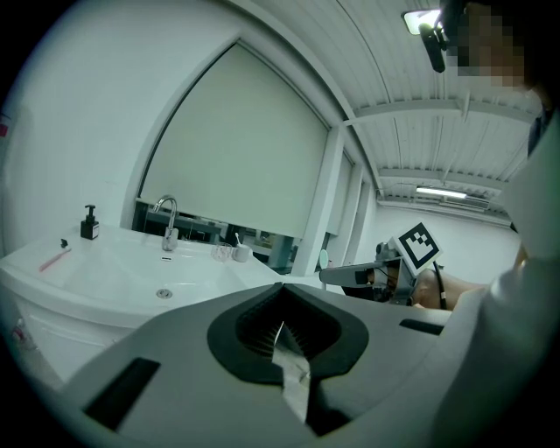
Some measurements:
<question>How far away does pixel <344, 158> sit from the point where this was shot?</question>
<answer>2.10 m</answer>
<question>Give me the range from the camera to pixel <179, 181>.</question>
<answer>0.69 m</answer>
<question>Nearer to camera: pixel <276, 256>, or pixel <314, 156>?</question>
<answer>Pixel <314, 156></answer>
